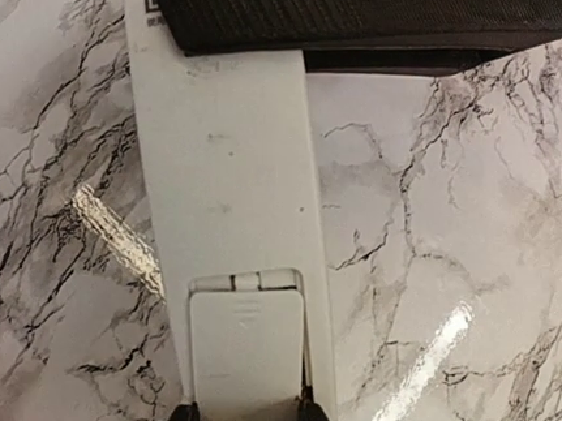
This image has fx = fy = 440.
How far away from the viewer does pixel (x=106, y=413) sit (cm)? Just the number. 15
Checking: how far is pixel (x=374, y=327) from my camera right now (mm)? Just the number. 177
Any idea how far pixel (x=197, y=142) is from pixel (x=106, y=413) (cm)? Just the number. 12
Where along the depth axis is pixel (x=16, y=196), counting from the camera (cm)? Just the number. 17
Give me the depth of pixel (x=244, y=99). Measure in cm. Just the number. 8
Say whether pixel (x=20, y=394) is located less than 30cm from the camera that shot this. yep
